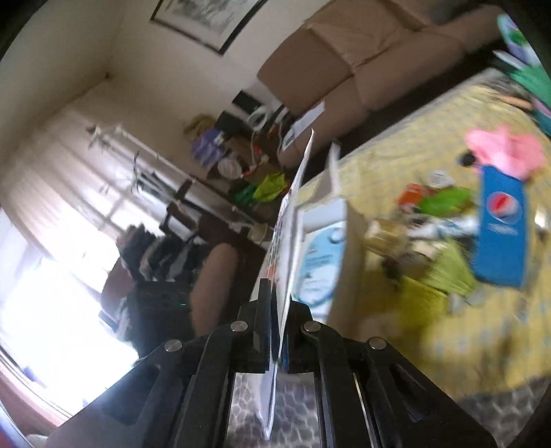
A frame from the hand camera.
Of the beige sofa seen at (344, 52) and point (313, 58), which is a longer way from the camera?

point (313, 58)

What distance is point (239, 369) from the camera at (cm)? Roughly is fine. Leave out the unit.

7

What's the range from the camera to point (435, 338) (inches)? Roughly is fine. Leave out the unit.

6

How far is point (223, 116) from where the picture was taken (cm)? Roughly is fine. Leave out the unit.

169

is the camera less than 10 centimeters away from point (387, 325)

No.

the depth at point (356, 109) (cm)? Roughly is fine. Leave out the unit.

82

